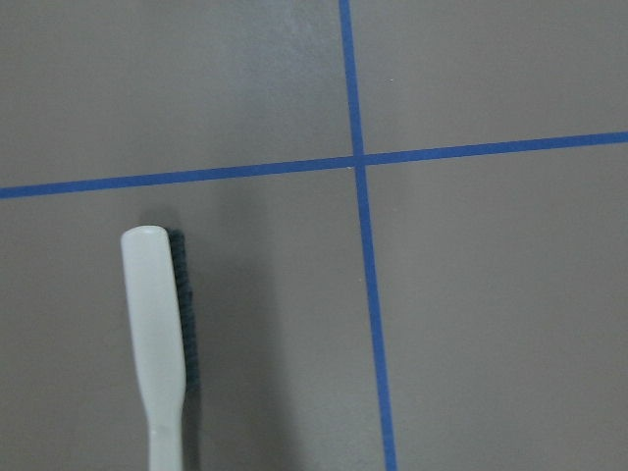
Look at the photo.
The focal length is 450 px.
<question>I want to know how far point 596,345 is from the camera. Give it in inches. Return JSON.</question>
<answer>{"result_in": 16.0}</answer>
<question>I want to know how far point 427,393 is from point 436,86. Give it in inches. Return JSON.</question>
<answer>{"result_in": 11.1}</answer>
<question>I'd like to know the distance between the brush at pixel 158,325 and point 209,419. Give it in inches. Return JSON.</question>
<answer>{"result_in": 4.1}</answer>
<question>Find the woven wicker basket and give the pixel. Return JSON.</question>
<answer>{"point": null}</answer>
